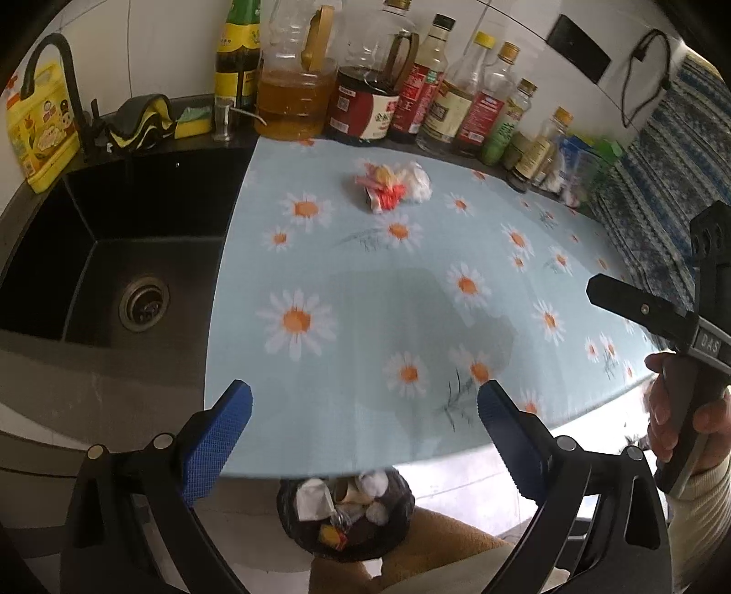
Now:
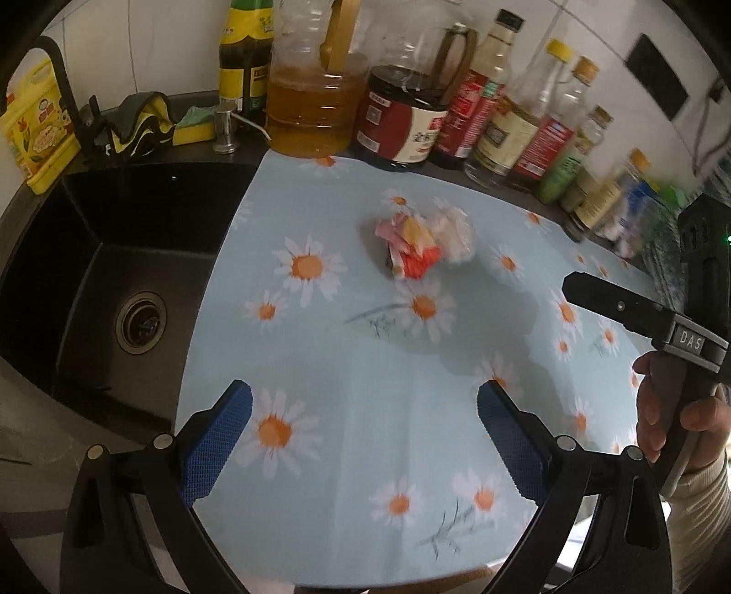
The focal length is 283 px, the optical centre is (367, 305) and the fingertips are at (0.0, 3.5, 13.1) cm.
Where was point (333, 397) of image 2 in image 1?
[340, 291]
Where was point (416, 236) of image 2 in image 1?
[386, 177]
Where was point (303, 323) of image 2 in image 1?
[309, 243]
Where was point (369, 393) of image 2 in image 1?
[367, 287]
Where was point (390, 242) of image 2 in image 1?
[367, 186]
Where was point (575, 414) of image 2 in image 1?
[542, 312]
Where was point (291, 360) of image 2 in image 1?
[304, 268]
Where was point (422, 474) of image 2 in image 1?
[422, 347]
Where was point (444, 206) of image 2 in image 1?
[404, 163]
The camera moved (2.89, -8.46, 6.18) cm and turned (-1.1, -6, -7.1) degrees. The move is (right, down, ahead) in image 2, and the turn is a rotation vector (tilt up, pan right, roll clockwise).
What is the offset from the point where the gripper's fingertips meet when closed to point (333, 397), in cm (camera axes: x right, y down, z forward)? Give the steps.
Match in image 1: (340, 291)
Lens distortion: small
Without the rotation = (340, 291) rotated by (1.1, 6, 7.1) degrees = (372, 284)
Shift in y = 284 − 397 = -113 px
Pixels from centre = 284 − 305 = -21 px
Depth = (focal length × move down − pixels from centre × move ahead) ÷ shift = (283 × (-8.46) − (-21) × 6.18) ÷ (-113) = (-2394.18 − (-129.78)) ÷ (-113) = -2264.4 ÷ (-113) = 20.0 cm
Right of the camera ≈ -2.5 cm
Down from the camera ≈ 6.8 cm
Offset = (right, down, depth) − fingertips = (-2.5, 6.8, 20.0) − (0.0, 3.5, 13.1) = (-2.5, 3.3, 6.9) cm
Would closing now pinch that exact spot? no
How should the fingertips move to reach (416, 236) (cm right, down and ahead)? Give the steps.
Match in image 1: (386, 177)
Lens distortion: too large to triangulate
Estimated depth ≈ 21.8 cm
Right of the camera ≈ 3.9 cm
Down from the camera ≈ -5.5 cm
Offset = (right, down, depth) − fingertips = (3.9, -5.5, 21.8) − (0.0, 3.5, 13.1) = (3.9, -9.0, 8.7) cm
Would closing now pinch that exact spot? no
